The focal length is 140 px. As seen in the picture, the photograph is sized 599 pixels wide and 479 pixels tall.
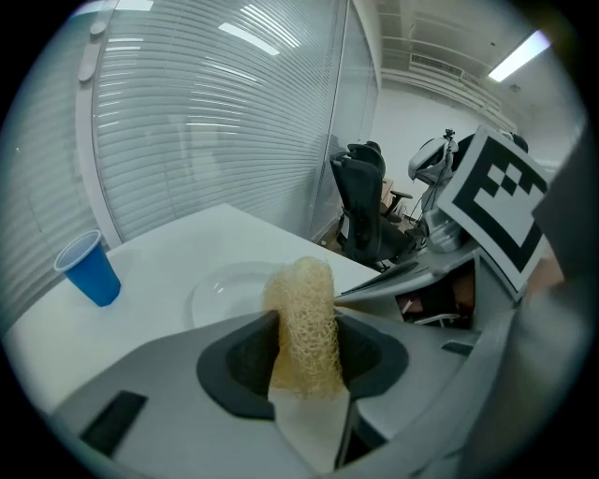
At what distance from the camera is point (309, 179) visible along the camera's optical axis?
35.21 inches

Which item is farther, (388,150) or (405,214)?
(405,214)

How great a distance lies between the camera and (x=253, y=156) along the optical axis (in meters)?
0.46

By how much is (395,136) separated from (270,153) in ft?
9.93

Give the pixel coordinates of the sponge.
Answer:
(304, 318)

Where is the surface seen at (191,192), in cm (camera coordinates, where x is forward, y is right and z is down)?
(32.4, -29.3, -12.3)

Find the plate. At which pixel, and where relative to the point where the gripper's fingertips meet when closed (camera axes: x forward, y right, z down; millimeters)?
(225, 288), offset (33, -90, 5)

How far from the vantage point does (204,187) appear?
353 mm

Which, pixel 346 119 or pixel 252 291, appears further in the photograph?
pixel 346 119

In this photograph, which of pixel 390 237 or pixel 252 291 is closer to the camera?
pixel 252 291

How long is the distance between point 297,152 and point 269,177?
0.23 m

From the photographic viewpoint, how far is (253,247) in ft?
0.72

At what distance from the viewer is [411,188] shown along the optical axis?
7.498 ft

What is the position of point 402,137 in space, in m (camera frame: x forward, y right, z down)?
(2.020, 2.037, -1.928)

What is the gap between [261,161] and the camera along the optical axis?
0.50m

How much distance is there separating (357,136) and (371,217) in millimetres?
1429

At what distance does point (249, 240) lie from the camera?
0.23 metres

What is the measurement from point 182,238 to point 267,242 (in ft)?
0.51

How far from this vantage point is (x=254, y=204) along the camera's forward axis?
56.1cm
